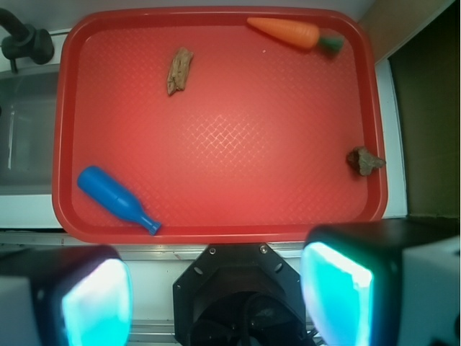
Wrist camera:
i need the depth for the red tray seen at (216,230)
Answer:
About 28.3 cm.
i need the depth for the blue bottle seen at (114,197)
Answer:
About 27.2 cm.
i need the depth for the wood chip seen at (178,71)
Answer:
About 29.4 cm.
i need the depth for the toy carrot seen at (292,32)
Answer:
About 30.1 cm.
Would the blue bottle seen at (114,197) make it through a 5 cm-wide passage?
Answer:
Yes.
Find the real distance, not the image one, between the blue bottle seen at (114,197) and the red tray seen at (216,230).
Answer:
About 12.4 cm.
